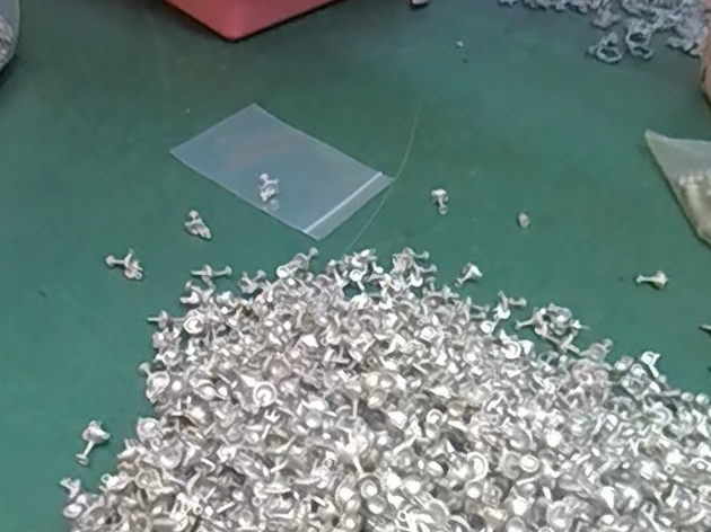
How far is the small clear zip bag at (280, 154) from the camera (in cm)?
46.1
